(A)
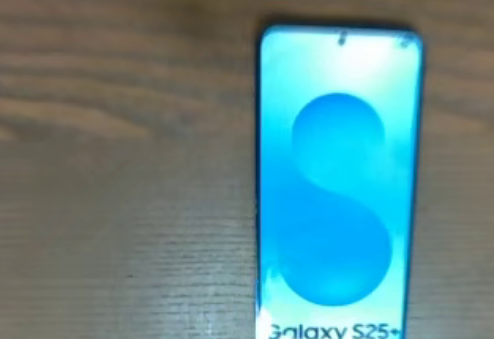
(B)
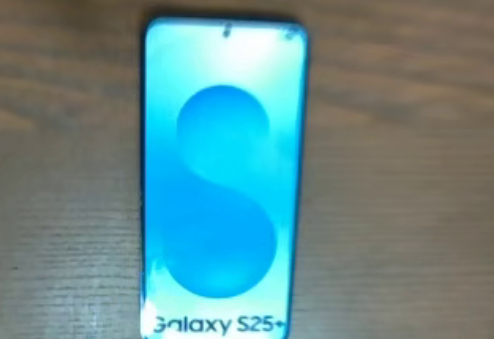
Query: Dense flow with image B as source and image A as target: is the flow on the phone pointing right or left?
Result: right
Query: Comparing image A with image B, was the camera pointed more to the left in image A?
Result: yes
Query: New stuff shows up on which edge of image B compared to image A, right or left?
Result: right
